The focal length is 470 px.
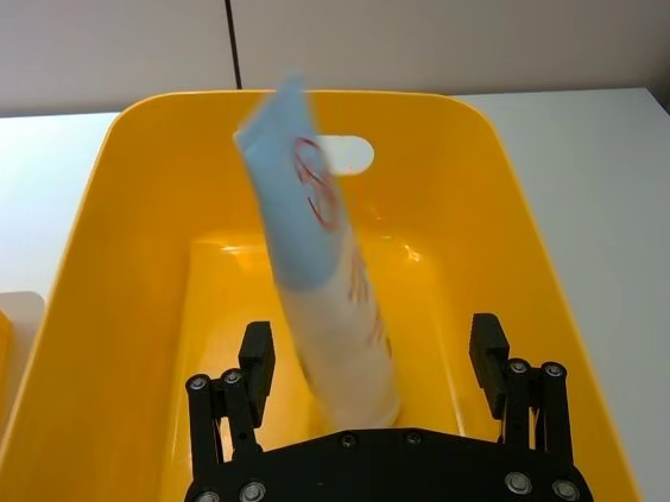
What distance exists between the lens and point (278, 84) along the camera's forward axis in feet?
1.409

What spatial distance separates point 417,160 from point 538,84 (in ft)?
0.792

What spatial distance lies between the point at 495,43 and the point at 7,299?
1.404 feet

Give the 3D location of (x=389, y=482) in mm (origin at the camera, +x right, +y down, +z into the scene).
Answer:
(13, 56, 110)

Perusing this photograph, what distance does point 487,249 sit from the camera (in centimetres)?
26.4

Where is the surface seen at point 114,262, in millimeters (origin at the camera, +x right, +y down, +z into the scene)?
(-105, 6, 227)

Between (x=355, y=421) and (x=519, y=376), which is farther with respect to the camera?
(x=355, y=421)

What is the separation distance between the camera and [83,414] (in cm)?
19.0

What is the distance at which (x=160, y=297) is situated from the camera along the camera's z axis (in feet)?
0.924

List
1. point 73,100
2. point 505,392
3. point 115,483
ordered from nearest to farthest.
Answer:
point 505,392 < point 115,483 < point 73,100

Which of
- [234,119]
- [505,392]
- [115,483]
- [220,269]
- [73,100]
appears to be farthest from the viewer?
[73,100]

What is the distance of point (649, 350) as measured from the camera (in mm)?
300

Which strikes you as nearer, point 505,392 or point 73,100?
point 505,392

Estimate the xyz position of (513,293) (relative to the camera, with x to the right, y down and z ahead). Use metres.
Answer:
(0.091, 0.022, 0.234)

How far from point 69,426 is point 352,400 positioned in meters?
0.116

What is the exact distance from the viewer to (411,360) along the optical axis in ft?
0.964

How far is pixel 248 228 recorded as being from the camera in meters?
0.336

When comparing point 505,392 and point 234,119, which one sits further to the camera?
point 234,119

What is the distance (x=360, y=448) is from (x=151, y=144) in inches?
8.14

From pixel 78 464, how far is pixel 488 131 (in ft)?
0.828

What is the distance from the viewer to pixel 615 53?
437mm

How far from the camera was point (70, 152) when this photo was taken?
1.259 feet

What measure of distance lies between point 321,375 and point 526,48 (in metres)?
0.366
